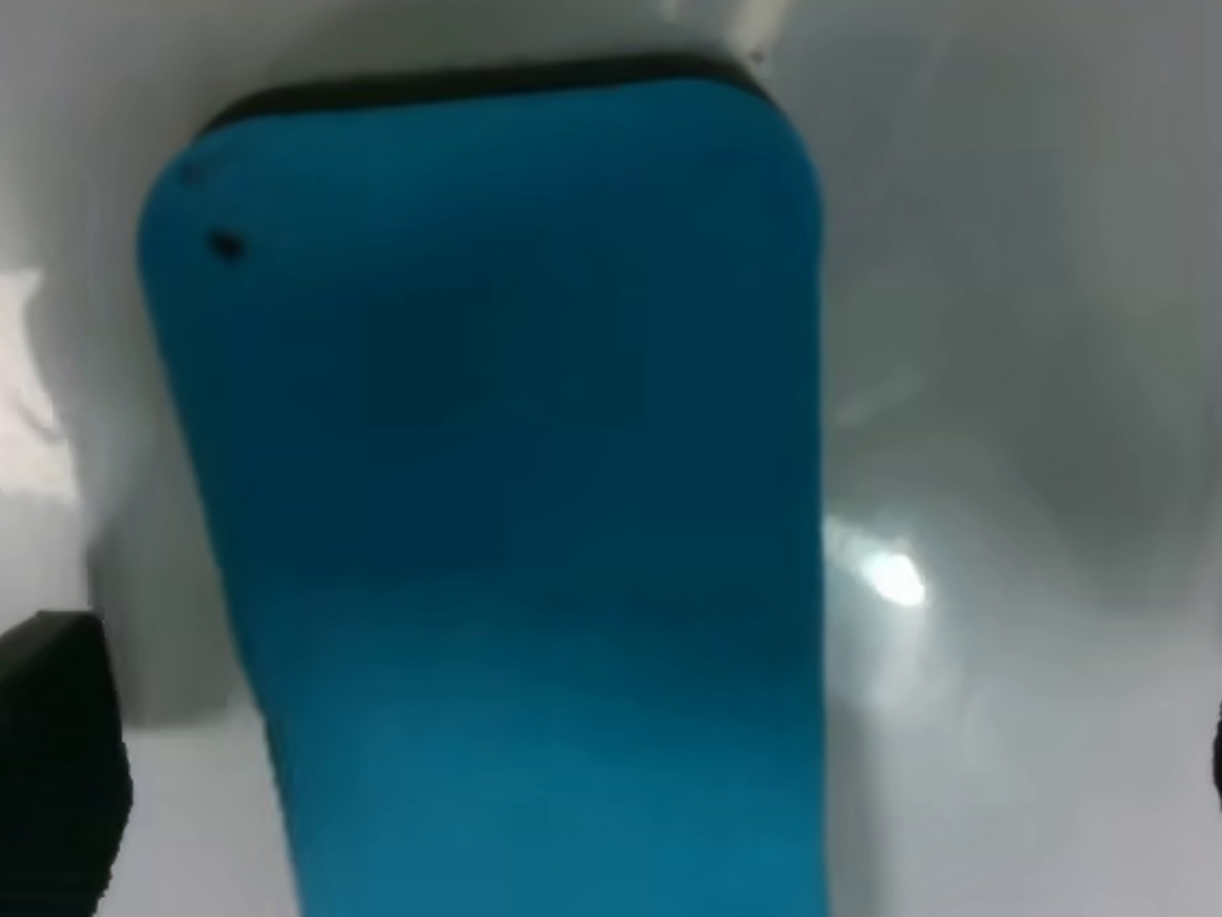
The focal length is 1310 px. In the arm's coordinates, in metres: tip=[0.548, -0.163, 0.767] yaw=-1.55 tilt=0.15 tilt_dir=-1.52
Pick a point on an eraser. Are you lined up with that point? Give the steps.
Eraser: at (494, 503)
Where the gripper would land: (691, 736)
Gap right in the image ≈ -0.016 m
Gap up in the image ≈ 0.025 m
Image right, in the arm's axes = (cos(yaw), sin(yaw)) = (cos(-1.55), sin(-1.55)) = (0.021, -1.000)
Image up, in the arm's axes = (-sin(yaw), cos(yaw)) = (1.000, 0.021)
Move = gap right * image right + gap up * image up = -0.016 * (0.021, -1.000) + 0.025 * (1.000, 0.021) = (0.025, 0.017) m
Goal = tip + move = (0.548, -0.163) + (0.025, 0.017) = (0.573, -0.146) m
Distance to move = sqrt(0.025^2 + 0.017^2) = 0.030 m
Lined up (within 0.02 m)? 0.030 >= 0.02, so no
